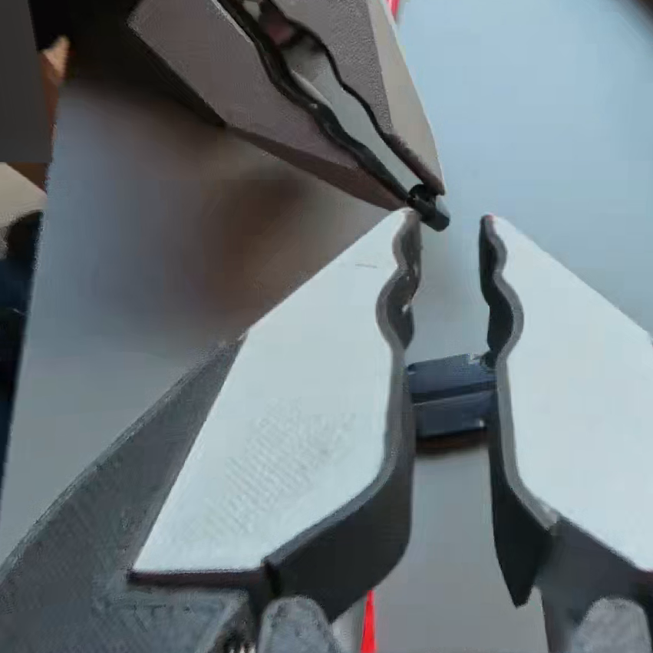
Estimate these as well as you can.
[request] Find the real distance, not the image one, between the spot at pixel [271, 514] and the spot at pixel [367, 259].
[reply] 56 millimeters.
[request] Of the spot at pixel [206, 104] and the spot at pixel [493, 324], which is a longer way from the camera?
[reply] The spot at pixel [206, 104].
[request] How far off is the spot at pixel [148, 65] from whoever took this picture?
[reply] 197 millimeters.
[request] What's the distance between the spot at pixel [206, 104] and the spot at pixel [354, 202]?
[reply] 67 millimeters.
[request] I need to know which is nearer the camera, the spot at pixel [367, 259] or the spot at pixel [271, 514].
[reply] The spot at pixel [271, 514].
